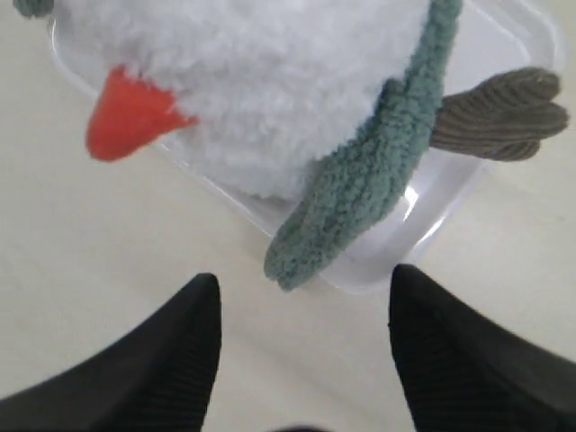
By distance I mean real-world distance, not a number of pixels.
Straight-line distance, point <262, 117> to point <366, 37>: 0.030 metres.
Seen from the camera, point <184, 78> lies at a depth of 0.102 metres.
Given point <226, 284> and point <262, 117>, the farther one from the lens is point <226, 284>.
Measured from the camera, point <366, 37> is 0.100 metres away.
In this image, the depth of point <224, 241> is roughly 0.279 metres.
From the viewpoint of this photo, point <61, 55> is 0.276 metres away.
